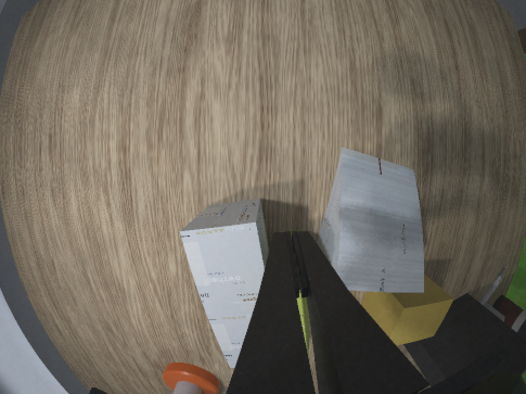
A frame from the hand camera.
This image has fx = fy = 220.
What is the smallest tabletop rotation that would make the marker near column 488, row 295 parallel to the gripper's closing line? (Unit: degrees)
48

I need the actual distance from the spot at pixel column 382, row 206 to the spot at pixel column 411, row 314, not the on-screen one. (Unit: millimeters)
104

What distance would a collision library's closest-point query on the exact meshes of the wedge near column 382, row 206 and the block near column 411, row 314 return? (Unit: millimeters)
17

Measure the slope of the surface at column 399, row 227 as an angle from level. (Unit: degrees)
36

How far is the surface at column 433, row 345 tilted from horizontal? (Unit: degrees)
90

